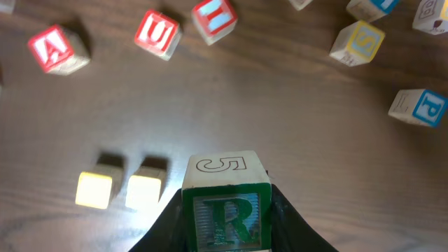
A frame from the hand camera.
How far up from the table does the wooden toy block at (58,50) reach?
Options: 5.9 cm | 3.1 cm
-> 3.1 cm
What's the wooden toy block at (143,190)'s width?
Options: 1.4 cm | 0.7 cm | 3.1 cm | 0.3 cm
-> 3.1 cm
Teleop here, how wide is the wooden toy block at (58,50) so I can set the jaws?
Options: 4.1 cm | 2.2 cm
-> 4.1 cm
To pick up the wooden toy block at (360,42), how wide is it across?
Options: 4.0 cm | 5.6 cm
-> 4.0 cm
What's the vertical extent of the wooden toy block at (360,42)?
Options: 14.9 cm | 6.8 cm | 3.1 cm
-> 3.1 cm
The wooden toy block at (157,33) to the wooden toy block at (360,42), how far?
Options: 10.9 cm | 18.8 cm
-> 18.8 cm
